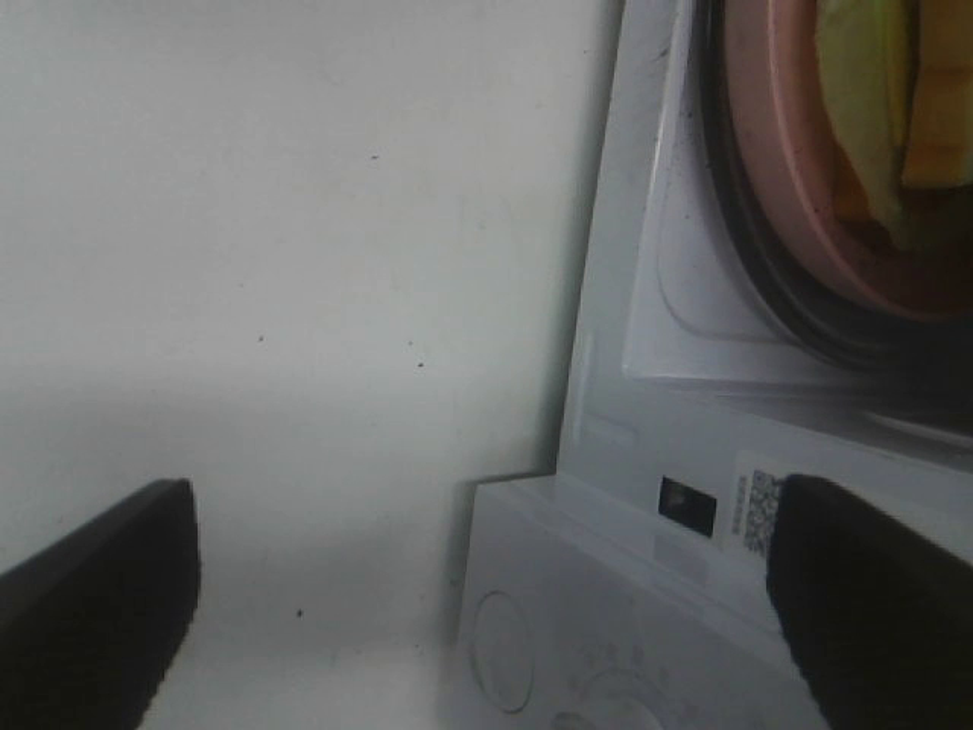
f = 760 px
fingertip plane to the pink plate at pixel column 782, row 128 ... 14.9 cm
shift to point the gripper at the pink plate ... right 9.8 cm, up 4.7 cm
the round button at pixel column 502, row 653 forward offset from the gripper tips along the gripper's pointing direction ... 9.7 cm
the round button at pixel column 502, row 653 lateral offset from jaws ... right 0.7 cm
vertical error from the gripper's centerline to the round button at pixel column 502, row 653, wrist view ... down 11.7 cm
